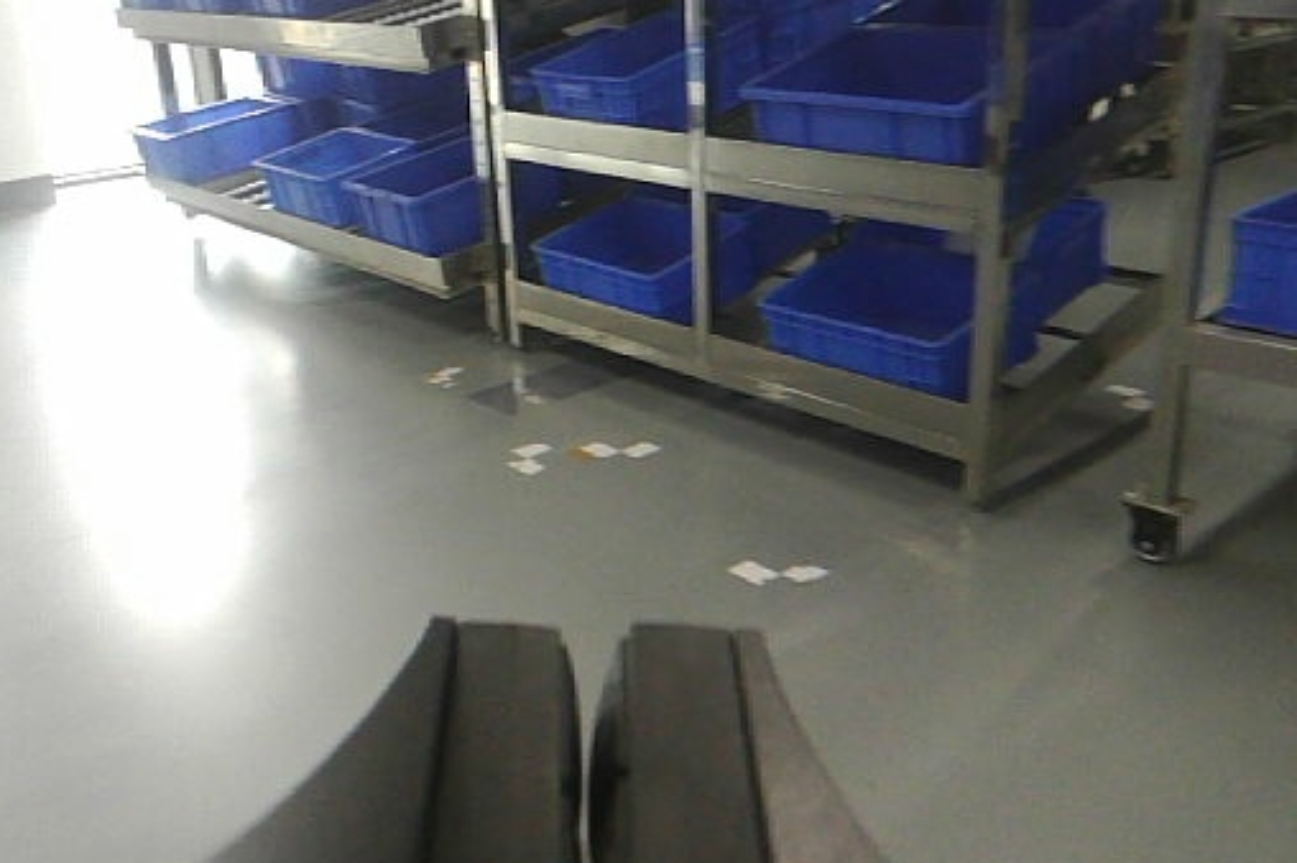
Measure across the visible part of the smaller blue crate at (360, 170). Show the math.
True size ≈ 38.5 cm
Edge pixels: (274, 206), (413, 148)
Apparent size = sqrt((413 - 274)^2 + (206 - 148)^2) = 151 px
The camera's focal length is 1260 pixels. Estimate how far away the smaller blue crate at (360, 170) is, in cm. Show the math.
Depth = focal length * true size / apparent size = 1260 * 38.5 / 151 = 321.3 cm
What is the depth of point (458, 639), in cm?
10.8
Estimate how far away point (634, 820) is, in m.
0.09
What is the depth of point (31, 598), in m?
2.02
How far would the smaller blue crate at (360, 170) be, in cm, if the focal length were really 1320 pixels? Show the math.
Depth = focal length * true size / apparent size = 1320 * 38.5 / 151 = 336.6 cm
